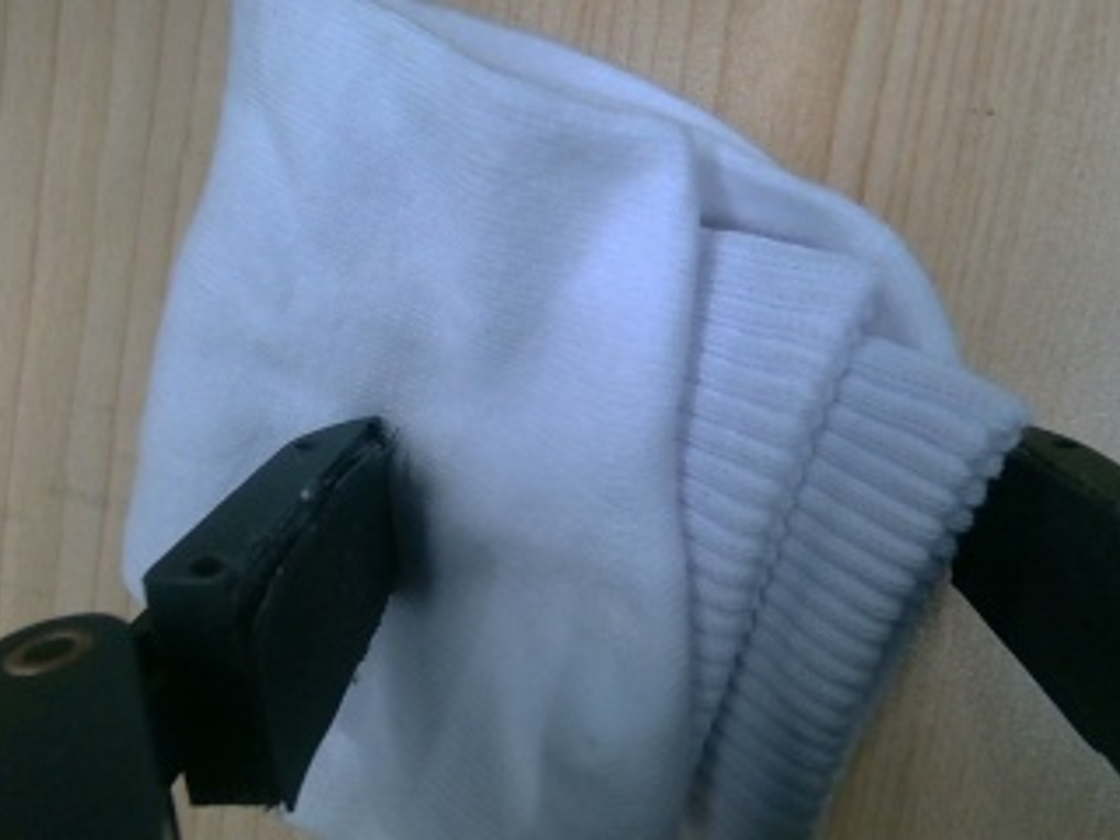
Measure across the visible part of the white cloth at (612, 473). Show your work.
True size ≈ 10.8 cm
Endpoints: (155, 368), (950, 552)
Size in pixels = √((950 - 155)² + (552 - 368)²) = 816 px
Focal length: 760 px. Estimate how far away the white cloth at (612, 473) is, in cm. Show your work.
Depth = focal length · true size / size in pixels = 760 · 10.8 / 816 = 10.1 cm
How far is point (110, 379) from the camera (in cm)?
12.7
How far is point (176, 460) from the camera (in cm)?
10.7
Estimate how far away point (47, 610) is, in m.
0.131
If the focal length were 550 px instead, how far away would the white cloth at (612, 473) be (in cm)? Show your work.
Depth = focal length · true size / size in pixels = 550 · 10.8 / 816 = 7.3 cm
